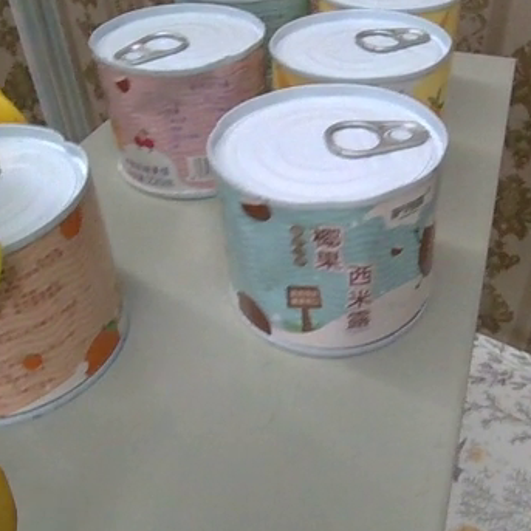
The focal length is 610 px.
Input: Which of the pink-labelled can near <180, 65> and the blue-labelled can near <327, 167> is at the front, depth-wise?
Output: The blue-labelled can
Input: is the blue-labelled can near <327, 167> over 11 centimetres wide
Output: Nope
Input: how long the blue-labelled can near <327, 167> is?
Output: Approximately 96 millimetres
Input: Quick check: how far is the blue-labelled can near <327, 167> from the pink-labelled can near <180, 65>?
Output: Approximately 96 millimetres
